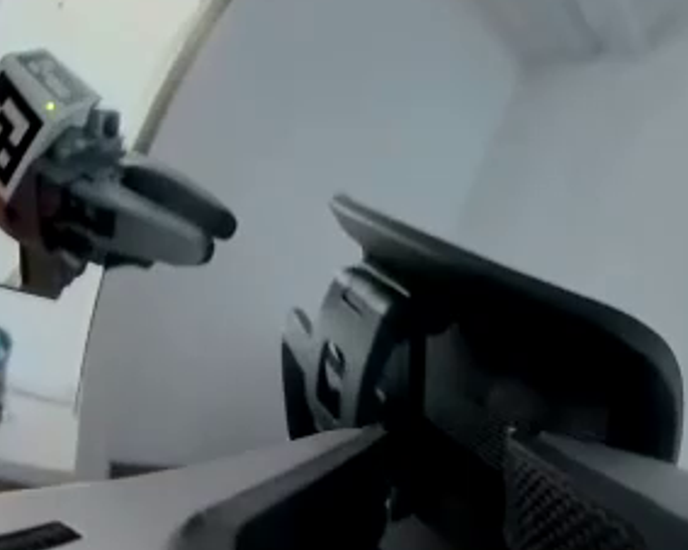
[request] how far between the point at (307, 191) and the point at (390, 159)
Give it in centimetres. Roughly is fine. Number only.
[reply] 30
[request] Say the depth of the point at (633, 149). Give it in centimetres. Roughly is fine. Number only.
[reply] 86
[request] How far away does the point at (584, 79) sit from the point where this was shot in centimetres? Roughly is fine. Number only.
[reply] 104
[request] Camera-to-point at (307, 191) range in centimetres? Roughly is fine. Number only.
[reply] 107
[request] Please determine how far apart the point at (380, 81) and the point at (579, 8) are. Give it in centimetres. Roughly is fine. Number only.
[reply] 75
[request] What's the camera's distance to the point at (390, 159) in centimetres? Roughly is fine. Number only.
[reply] 115
